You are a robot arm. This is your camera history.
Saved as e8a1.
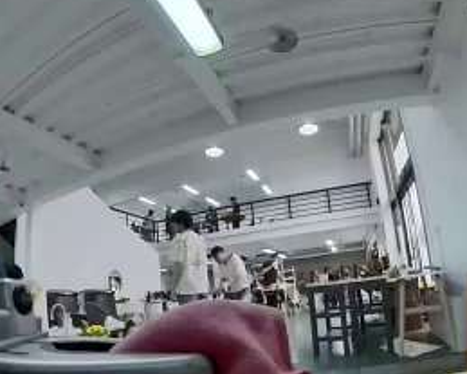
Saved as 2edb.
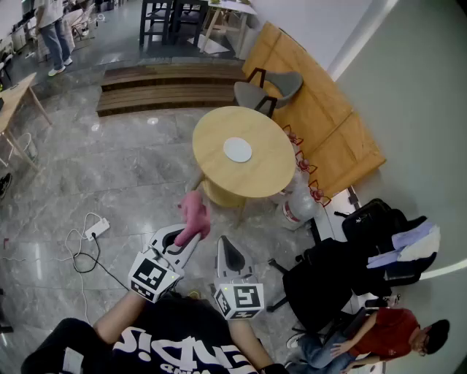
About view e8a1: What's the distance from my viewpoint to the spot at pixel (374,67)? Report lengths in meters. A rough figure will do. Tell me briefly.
Seen from the camera, the spot at pixel (374,67) lies at a depth of 2.3 meters.
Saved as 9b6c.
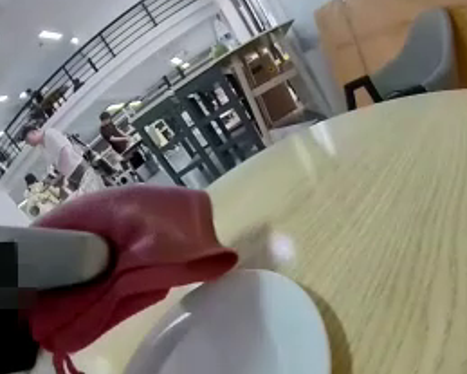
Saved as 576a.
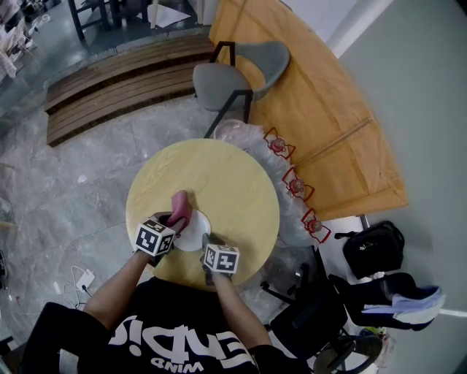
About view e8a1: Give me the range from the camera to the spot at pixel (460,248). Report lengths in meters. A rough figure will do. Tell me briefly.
Along the camera's viewing axis, the spot at pixel (460,248) is 1.9 meters out.
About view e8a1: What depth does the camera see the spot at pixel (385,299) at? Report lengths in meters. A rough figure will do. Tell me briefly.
The estimated depth of the spot at pixel (385,299) from the camera is 2.2 meters.
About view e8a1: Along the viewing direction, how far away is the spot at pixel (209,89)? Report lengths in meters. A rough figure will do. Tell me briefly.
Measured from the camera, the spot at pixel (209,89) is 2.4 meters away.
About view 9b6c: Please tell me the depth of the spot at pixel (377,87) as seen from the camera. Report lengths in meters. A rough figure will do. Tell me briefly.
Relative to the camera, the spot at pixel (377,87) sits at a depth of 1.0 meters.
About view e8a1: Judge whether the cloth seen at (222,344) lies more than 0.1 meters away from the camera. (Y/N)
Y
